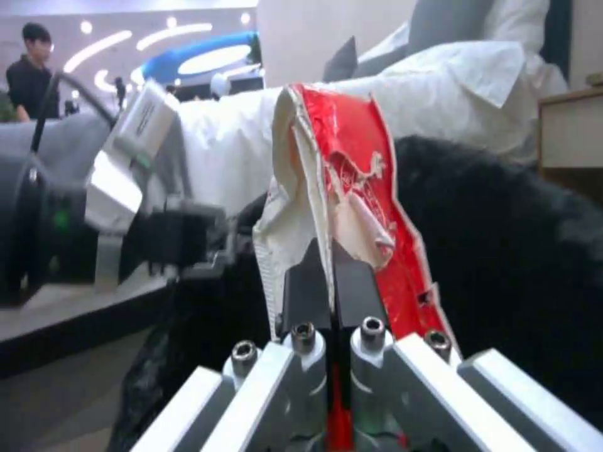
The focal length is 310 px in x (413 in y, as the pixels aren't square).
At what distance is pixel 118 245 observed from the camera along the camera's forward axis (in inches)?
7.33

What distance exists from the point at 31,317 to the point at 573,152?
1390 mm

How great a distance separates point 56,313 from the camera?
60.2 centimetres

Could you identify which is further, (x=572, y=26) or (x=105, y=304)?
(x=572, y=26)

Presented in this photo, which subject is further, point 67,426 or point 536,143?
point 536,143

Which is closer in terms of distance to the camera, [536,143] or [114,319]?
[114,319]

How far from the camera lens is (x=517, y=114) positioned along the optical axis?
3.008ft

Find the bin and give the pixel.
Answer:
[521,252]

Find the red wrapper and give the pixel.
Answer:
(368, 189)

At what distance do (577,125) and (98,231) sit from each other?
1174 millimetres

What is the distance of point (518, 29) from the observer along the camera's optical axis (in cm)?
111.7

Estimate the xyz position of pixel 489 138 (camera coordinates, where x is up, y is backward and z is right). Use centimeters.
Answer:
(19.0, -92.2, 56.5)

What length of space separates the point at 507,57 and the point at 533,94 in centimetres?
33.7

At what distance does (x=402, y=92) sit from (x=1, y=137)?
2.944ft

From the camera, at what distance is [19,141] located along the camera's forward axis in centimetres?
57.9

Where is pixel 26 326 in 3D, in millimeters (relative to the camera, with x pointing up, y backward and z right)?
(-150, -592, -531)

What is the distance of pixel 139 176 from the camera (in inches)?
8.21

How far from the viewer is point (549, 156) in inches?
37.89

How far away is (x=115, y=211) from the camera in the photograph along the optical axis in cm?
18.5
